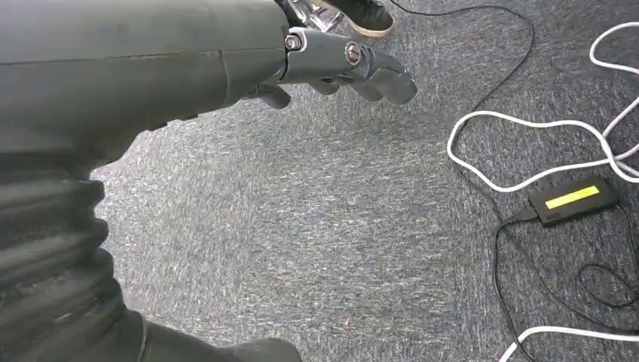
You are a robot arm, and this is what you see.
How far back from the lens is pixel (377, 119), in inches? About 28.5 in
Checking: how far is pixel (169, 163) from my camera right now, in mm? About 1005 mm
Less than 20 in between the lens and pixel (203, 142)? No
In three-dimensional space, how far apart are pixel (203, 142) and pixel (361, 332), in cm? About 71.0 cm
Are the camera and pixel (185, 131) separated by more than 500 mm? Yes
